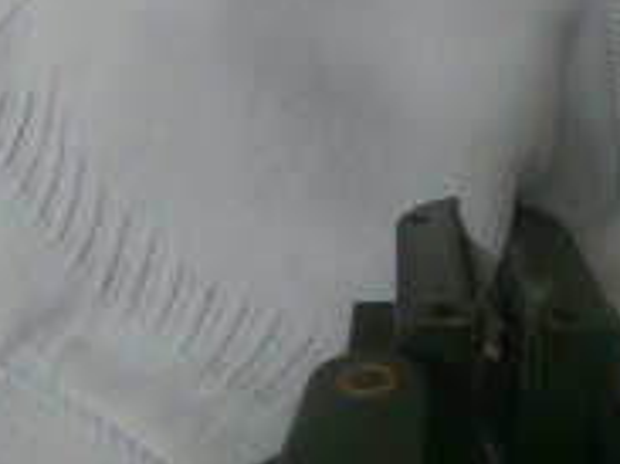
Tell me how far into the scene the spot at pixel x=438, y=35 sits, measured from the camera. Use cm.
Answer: Approximately 12.4 cm
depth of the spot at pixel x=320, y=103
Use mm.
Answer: Approximately 143 mm
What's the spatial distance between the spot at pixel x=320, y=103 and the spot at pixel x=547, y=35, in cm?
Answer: Approximately 5.2 cm
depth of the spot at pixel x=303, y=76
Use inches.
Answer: Approximately 5.8 in
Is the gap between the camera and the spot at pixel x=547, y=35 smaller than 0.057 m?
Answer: Nope
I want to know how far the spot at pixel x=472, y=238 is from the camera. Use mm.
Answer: Approximately 98 mm
